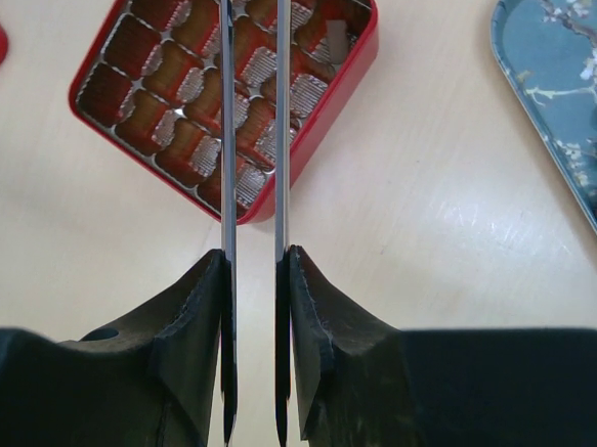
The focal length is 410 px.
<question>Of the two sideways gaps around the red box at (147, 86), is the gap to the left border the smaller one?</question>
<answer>yes</answer>
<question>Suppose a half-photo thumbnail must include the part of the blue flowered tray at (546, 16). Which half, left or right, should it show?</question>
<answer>right</answer>
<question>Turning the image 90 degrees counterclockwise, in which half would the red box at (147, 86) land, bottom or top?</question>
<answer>bottom</answer>
